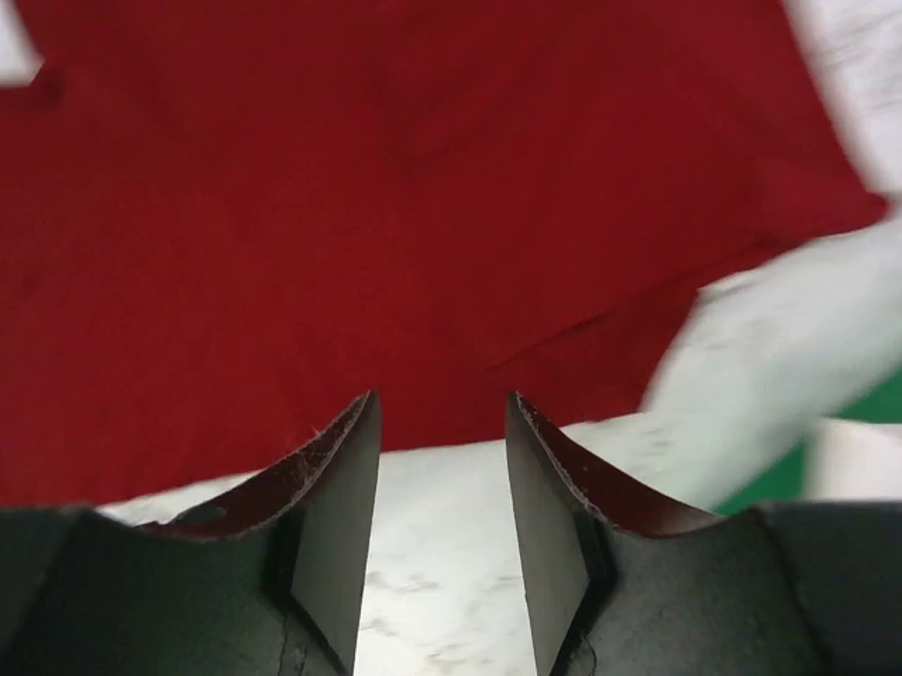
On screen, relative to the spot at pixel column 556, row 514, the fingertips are higher.
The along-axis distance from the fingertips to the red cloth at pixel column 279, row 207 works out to 13.8 centimeters.
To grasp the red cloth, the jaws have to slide left.
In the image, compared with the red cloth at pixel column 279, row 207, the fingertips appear lower.
